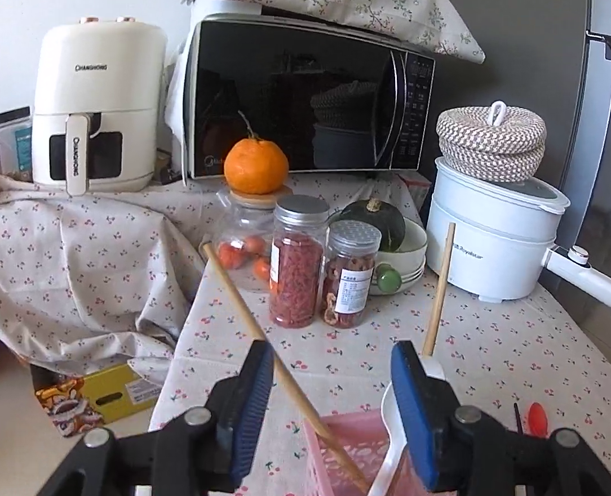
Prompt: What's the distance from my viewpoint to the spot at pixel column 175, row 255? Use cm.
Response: Close to 54.2 cm.

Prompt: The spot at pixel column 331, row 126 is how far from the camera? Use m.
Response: It's roughly 0.567 m from the lens.

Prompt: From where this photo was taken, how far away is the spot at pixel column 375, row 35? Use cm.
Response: I'd estimate 50.9 cm.

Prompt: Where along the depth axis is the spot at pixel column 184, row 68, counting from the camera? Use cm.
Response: 44.3 cm, roughly.

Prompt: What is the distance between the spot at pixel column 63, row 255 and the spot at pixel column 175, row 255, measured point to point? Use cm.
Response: Somewhere around 18.9 cm.

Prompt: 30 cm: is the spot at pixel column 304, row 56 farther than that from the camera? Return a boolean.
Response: True

